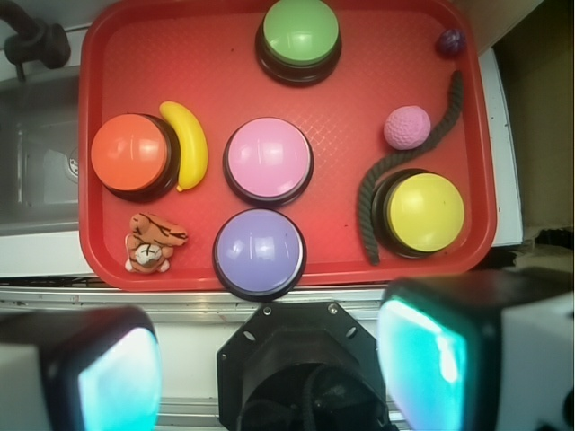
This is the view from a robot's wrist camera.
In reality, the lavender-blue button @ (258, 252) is 3.1 inches wide.
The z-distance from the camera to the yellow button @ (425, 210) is 10.1 inches.
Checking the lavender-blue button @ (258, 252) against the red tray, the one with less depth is the lavender-blue button.
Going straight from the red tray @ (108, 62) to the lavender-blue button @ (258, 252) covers 10.1 inches.
